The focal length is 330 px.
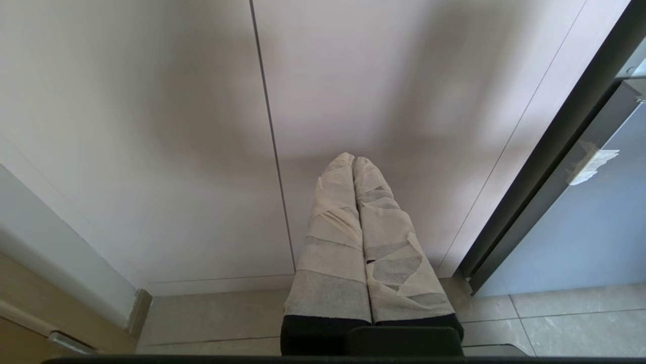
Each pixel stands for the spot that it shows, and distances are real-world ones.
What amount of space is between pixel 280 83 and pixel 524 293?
3.463ft

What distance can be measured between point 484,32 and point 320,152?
0.325 m

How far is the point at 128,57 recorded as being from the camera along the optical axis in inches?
17.75

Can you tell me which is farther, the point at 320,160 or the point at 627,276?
the point at 627,276

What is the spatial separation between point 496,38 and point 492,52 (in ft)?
0.072

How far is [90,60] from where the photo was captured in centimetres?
44.9

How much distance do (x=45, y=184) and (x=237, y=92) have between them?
0.431 metres

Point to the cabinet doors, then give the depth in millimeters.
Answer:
(202, 126), 554 millimeters

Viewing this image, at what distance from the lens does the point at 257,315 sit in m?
1.028

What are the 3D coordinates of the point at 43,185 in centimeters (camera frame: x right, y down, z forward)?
(-53.0, 0.1, 61.8)

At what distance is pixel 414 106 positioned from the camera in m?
0.559

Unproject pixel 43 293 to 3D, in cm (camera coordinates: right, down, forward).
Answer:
(-54.5, 21.1, 63.6)

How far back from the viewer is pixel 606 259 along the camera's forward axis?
35.62 inches

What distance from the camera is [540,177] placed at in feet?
2.277

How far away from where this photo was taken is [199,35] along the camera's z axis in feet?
1.440

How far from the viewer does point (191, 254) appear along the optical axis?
872mm

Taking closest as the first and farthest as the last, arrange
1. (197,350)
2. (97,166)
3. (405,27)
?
(405,27)
(97,166)
(197,350)

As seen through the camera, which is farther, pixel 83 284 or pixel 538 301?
pixel 538 301
